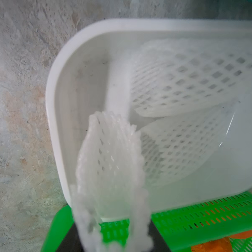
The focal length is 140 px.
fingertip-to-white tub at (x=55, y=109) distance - 3.0 inches
